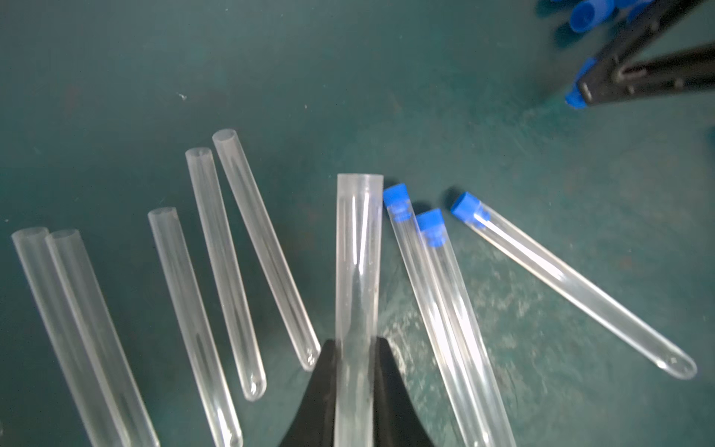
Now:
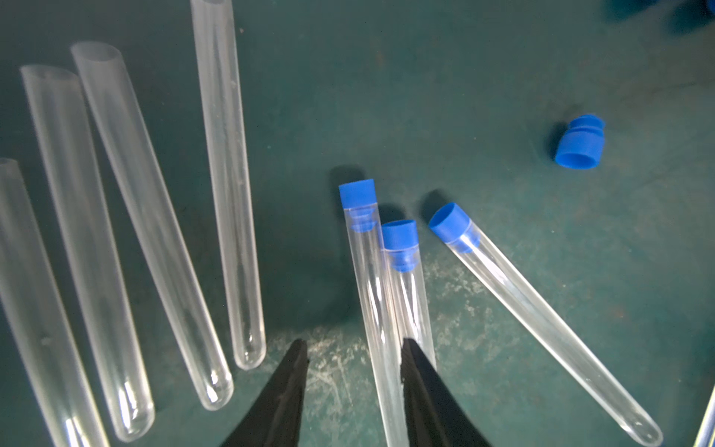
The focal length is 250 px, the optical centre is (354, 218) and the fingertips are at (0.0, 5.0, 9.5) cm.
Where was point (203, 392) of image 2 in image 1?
[302, 357]
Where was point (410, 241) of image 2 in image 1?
[438, 223]
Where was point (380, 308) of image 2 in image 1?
[423, 279]
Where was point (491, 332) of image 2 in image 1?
[518, 291]
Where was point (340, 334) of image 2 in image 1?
[397, 305]
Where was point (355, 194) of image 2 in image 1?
[393, 195]
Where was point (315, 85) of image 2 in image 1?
[356, 130]
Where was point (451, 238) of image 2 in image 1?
[467, 217]
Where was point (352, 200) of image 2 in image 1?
[391, 200]
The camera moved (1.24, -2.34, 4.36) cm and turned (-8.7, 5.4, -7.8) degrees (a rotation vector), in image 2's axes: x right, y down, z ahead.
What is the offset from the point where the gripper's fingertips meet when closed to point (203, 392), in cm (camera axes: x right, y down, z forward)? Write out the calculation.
Match in image 1: (302, 357)
Lens distortion: small
With the camera's turn undone = (302, 357) rotated by (8.7, -5.4, 7.8) degrees = (266, 305)
Disparity in y = 305 - 392 = -87 px
Pixels from centre = 305 - 218 = 87 px
Depth = (focal length * move down - pixels from centre * move ahead) / disparity = (250 * (-2.34) - 87 * 4.36) / (-87) = (-585 - 379.32) / (-87) = -964.32 / (-87) = 11.1 cm
Right of the camera ≈ -6.7 cm
Down from the camera ≈ 7.3 cm
From the fingertips = (right, down, depth) - fingertips = (-6.7, 7.3, 11.1) - (0.0, 5.0, 9.5) = (-6.7, 2.3, 1.6) cm
Between the fingers? no
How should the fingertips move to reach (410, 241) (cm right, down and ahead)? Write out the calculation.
Match in image 1: (438, 223)
Lens distortion: small
With the camera's turn undone = (438, 223) rotated by (8.7, -5.4, 7.8) degrees = (414, 195)
Disparity in y = 195 - 241 = -46 px
Pixels from centre = 195 - 218 = -23 px
Depth = (focal length * move down - pixels from centre * move ahead) / disparity = (250 * (-2.34) - (-23) * 4.36) / (-46) = (-585 - (-100.28)) / (-46) = -484.72 / (-46) = 10.5 cm
Right of the camera = (x - centre x) * depth / focal length = (410 - 354) * 10.5 / 250 = 2.4 cm
Down from the camera = (y - centre y) * depth / focal length = (241 - 218) * 10.5 / 250 = 1.0 cm
From the fingertips = (right, down, depth) - fingertips = (2.4, 1.0, 10.5) - (0.0, 5.0, 9.5) = (2.4, -4.0, 1.0) cm
Between the fingers? no
